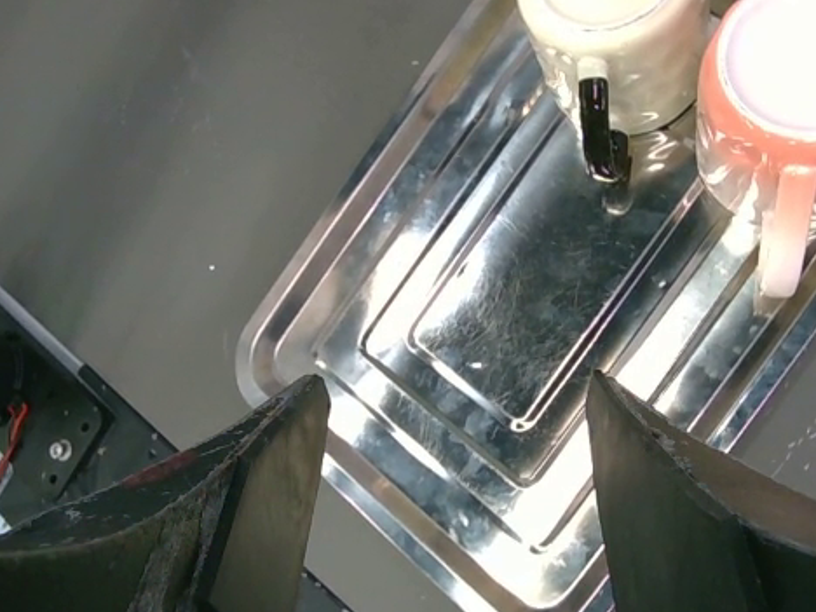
1. If you counted objects on each side of the photo's vertical midline, which side's count, left or right, would leave out the handle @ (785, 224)?
(A) right
(B) left
B
2. Suppose the handle moved straight down the image without any sideways drift. Would it end up in the right half of the frame?
(A) yes
(B) no
A
